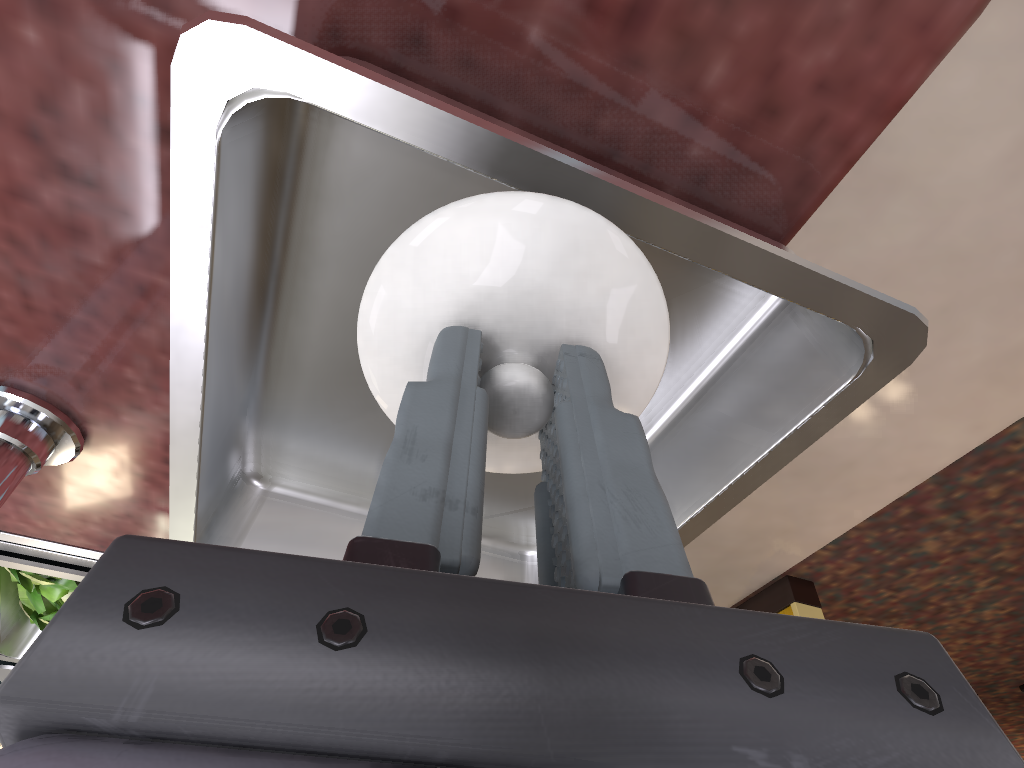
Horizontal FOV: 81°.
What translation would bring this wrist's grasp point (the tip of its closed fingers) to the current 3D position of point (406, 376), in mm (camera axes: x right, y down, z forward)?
(-28, -2, 6)

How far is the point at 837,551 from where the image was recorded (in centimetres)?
202.4

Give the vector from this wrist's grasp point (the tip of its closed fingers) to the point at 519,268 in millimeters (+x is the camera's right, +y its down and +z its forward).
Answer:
(2, -28, -10)

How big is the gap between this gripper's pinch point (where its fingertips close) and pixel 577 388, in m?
0.029

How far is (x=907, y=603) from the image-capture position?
7.426ft

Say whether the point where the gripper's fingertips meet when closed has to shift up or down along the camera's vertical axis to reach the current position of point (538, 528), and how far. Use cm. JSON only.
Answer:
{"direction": "down", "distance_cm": 3.0}

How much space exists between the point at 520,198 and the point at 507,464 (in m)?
0.078

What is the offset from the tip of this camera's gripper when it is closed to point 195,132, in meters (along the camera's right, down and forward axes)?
(-0.092, -0.073, 0.020)

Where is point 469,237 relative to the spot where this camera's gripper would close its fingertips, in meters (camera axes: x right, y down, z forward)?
(-0.010, -0.035, -0.010)

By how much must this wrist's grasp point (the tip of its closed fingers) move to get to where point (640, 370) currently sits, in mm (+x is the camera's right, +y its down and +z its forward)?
(35, -4, 9)

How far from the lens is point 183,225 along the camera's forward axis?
7.70 inches

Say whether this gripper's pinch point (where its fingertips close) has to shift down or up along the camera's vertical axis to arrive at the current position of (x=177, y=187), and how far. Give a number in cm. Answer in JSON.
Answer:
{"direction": "up", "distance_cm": 6.1}

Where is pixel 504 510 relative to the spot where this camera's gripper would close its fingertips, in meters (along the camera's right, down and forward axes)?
(-0.005, 0.088, 0.258)

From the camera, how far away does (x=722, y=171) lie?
9.41 inches

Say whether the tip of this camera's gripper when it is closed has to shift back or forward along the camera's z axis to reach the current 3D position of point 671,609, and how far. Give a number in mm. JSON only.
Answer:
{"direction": "back", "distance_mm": 86}

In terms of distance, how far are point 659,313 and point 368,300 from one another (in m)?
0.076

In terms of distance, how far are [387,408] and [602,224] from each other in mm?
79

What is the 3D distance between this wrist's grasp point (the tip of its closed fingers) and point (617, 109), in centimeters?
13.1

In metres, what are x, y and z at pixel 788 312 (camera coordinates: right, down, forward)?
(0.126, -0.032, 0.270)

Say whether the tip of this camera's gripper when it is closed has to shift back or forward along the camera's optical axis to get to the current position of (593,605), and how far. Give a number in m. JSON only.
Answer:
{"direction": "back", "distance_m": 0.088}
